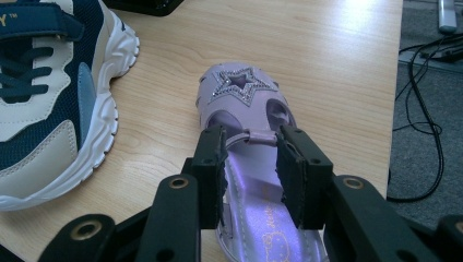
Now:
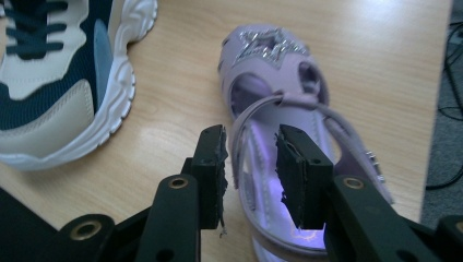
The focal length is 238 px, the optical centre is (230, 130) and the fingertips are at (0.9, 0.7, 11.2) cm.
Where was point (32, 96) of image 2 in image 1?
[16, 137]
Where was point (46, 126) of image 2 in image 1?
[29, 166]
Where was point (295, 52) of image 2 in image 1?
[264, 90]
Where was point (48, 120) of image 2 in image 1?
[32, 160]
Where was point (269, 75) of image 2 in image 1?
[240, 113]
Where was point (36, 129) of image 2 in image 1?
[19, 170]
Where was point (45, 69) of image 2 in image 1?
[29, 111]
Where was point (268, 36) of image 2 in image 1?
[239, 75]
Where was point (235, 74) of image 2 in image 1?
[210, 111]
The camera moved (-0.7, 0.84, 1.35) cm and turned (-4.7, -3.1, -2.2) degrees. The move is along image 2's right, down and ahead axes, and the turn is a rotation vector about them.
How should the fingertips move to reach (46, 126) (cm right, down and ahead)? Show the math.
In image 1: (29, 166)
Lens distortion: small, but the shift is too small to rely on once the turn is undone
Depth by eye ≈ 14.4 cm
Right of the camera ≈ -11.3 cm
Down from the camera ≈ -0.3 cm
From the fingertips = (right, down, depth) - fingertips = (-11.3, -0.3, 14.4) - (0.9, 0.7, 11.2) = (-12.2, -1.0, 3.2) cm
Would closing now pinch that exact spot? no
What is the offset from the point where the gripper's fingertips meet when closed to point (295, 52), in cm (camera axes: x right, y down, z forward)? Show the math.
In image 1: (264, 90)
Lens distortion: small
Without the rotation = (264, 90) rotated by (4.7, 3.1, 2.2) degrees = (280, 71)
Shift in y = 71 - 52 = 19 px
Pixels from centre = 71 - 130 = -59 px
Depth = (focal length * move down - pixels from centre * move ahead) / shift = (238 * 0.84 - (-59) * 1.35) / 19 = (199.92 - (-79.65)) / 19 = 279.57 / 19 = 14.7 cm
Right of the camera = (x - centre x) * depth / focal length = (295 - 230) * 14.7 / 238 = 4.0 cm
Down from the camera = (y - centre y) * depth / focal length = (52 - 130) * 14.7 / 238 = -4.8 cm
From the fingertips = (right, down, depth) - fingertips = (4.0, -4.8, 14.7) - (0.9, 0.7, 11.2) = (3.1, -5.5, 3.5) cm
Would closing now pinch that exact spot? no
